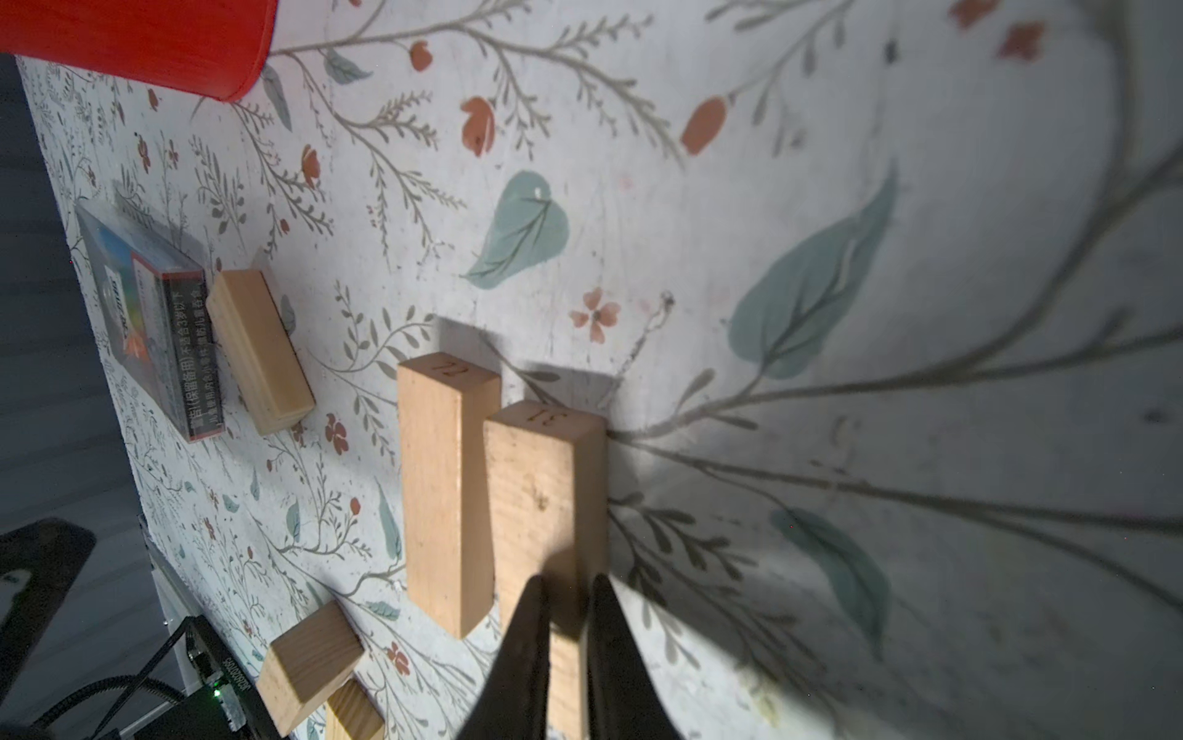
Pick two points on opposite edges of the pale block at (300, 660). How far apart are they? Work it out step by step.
Actual size ≈ 3.3 cm
Edge pixels: (279, 636), (330, 694)
Apparent size = √((330 − 279)² + (694 − 636)²) = 77 px
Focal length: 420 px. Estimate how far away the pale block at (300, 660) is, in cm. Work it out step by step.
Distance = focal length × actual size / apparent size = 420 × 3.3 / 77 = 18.0 cm
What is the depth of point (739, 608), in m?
0.085
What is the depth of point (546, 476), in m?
0.087
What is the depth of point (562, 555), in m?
0.088
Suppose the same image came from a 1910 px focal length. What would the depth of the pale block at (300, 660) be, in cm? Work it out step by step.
Distance = focal length × actual size / apparent size = 1910 × 3.3 / 77 = 81.9 cm
